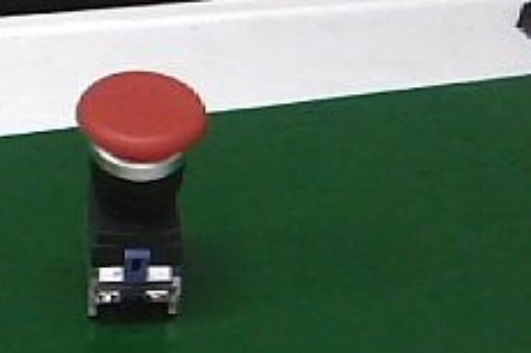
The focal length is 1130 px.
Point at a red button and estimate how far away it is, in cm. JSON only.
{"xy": [141, 116], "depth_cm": 31.8}
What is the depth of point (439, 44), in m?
0.604
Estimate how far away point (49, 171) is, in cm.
41.8
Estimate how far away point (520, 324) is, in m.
0.374
